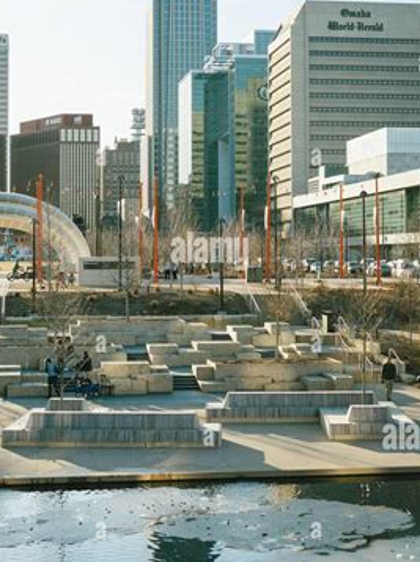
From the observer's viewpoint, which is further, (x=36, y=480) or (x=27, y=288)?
(x=27, y=288)

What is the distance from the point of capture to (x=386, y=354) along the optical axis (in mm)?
35339

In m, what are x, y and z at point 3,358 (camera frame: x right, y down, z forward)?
(-6.61, 2.48, 33.95)

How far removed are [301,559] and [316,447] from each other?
8.08 m

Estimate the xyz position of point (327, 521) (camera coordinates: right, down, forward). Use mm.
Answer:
(1886, 3848, 16909)

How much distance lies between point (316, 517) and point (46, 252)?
54866 mm

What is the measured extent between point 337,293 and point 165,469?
2717 cm

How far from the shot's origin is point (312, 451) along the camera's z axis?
22.4 metres

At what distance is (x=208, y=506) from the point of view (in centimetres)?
1800

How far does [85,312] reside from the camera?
43773 mm

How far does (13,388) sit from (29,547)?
14809mm

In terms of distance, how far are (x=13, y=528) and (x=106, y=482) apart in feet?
10.9

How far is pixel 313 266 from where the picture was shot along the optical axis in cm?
7839

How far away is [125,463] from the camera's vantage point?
21.0 m

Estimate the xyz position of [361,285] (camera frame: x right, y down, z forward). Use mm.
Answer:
(6968, 220, 48848)

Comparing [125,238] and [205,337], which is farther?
[125,238]

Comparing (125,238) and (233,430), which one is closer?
(233,430)

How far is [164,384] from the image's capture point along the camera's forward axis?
31238 millimetres

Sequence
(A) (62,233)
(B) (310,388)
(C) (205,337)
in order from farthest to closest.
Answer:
(A) (62,233)
(C) (205,337)
(B) (310,388)

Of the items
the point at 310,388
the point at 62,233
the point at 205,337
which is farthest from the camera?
the point at 62,233

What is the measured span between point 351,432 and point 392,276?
119 feet

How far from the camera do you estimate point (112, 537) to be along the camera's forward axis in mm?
16016

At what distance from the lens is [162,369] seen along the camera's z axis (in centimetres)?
3221
